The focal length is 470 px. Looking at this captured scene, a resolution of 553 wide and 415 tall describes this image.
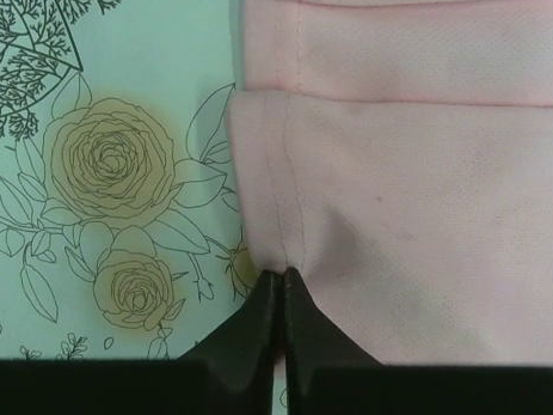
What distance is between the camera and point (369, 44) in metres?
0.137

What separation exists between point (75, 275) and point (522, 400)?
14.5 centimetres

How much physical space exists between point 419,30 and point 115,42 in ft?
0.293

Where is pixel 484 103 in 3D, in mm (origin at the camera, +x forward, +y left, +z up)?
(142, -63, 32)

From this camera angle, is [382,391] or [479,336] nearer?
[382,391]

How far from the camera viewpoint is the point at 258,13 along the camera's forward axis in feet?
0.450

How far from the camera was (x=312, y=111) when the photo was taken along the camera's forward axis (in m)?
0.141

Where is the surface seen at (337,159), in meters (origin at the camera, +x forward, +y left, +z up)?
(0.143, -0.019, 0.014)

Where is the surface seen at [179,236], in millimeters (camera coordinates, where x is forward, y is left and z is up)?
(150, 31, -9)

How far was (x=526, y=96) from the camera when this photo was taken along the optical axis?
140 millimetres

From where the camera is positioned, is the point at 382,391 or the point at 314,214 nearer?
the point at 382,391

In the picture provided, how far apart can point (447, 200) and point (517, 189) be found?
0.022m

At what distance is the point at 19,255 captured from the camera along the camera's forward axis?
149 millimetres

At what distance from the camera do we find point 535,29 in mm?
135

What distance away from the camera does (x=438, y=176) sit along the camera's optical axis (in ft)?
0.472

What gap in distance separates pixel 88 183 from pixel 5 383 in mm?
121

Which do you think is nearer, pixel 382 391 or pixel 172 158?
pixel 382 391

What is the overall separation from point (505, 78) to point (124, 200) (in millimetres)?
121

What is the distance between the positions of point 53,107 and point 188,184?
0.046m

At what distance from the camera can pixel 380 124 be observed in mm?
141

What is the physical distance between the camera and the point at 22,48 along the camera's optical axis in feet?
0.458
